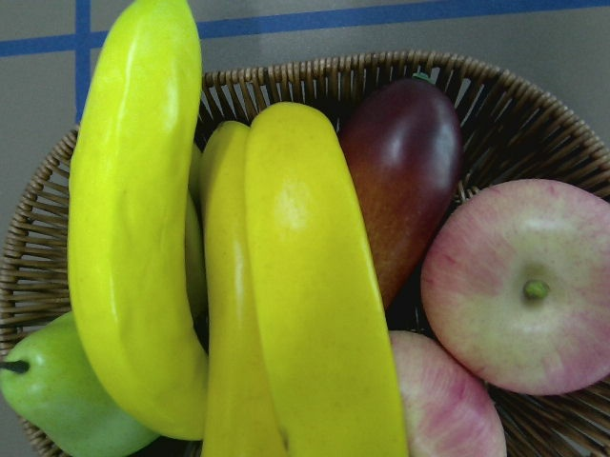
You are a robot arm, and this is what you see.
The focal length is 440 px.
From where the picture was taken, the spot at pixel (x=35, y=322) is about 23.5cm away.
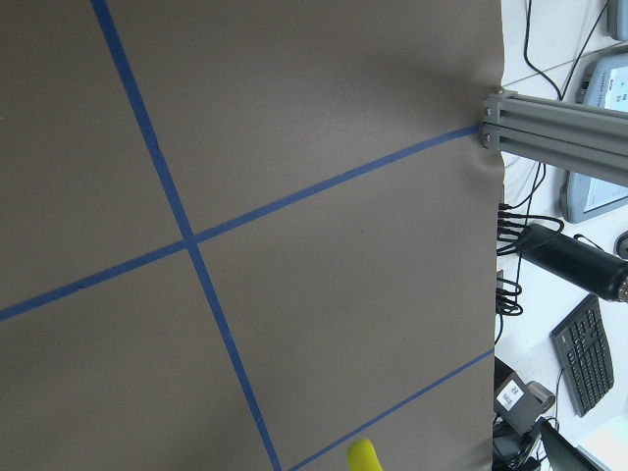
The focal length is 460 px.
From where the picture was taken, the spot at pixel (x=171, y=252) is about 43.2cm away.
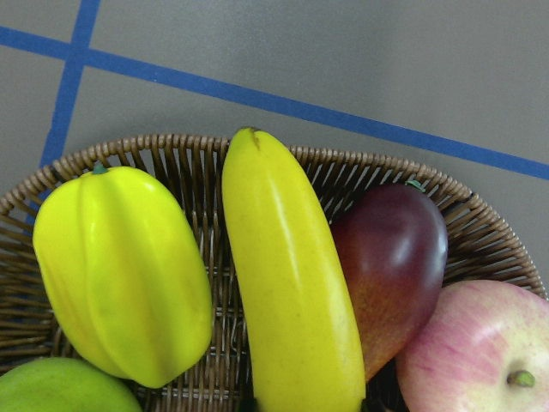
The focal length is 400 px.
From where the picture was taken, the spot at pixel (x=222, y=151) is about 19.2cm away.
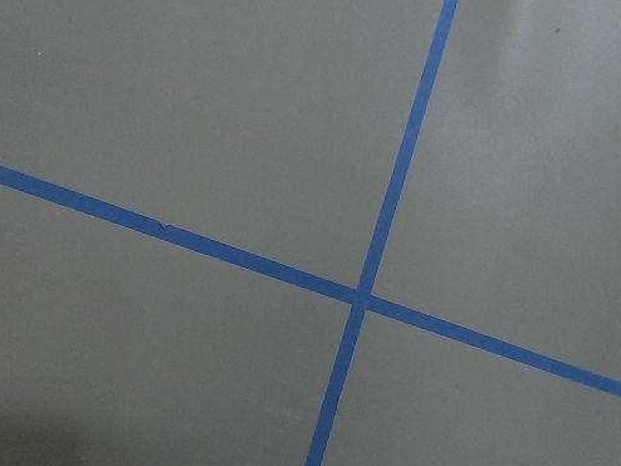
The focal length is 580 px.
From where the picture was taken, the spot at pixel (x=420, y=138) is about 40.5cm away.
